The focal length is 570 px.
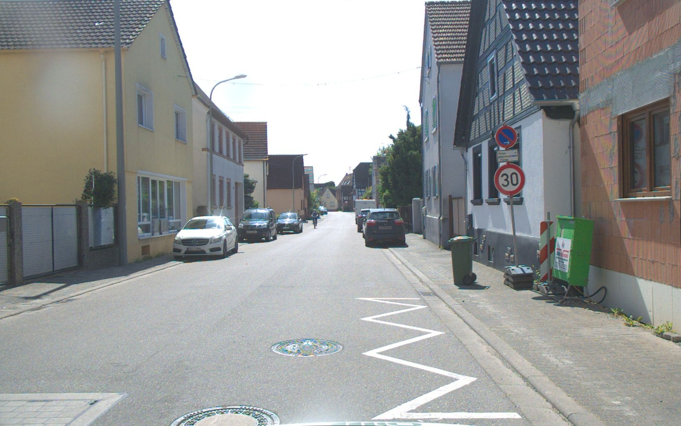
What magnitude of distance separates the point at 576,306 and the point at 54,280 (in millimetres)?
11570

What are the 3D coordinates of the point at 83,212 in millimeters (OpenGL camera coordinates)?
(-7245, -69, -15792)

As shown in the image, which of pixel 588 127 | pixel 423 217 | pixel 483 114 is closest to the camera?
pixel 588 127

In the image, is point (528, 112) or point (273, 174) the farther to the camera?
point (273, 174)

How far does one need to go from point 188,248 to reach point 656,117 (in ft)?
50.8

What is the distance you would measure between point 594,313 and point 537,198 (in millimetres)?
3367

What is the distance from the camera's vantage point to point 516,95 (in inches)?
485

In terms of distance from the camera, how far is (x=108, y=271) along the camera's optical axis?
16068mm

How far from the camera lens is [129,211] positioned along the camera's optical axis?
18777mm

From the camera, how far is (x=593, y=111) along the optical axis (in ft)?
30.9

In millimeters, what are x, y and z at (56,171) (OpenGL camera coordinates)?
(-9332, 1160, -18473)

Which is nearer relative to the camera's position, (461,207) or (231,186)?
(461,207)

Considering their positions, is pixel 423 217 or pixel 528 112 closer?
pixel 528 112

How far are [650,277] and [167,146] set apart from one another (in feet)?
61.7

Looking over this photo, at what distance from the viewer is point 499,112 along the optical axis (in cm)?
1358

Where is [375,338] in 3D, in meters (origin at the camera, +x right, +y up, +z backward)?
(0.35, -1.47, -6.86)

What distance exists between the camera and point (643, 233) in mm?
7820

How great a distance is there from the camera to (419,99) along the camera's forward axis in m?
29.2

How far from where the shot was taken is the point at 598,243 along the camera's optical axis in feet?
30.8

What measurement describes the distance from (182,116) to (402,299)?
1778 centimetres

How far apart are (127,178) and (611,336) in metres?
15.9

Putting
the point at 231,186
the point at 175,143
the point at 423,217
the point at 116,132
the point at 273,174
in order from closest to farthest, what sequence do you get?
the point at 116,132 < the point at 175,143 < the point at 423,217 < the point at 231,186 < the point at 273,174

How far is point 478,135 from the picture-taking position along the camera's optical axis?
16.0 meters
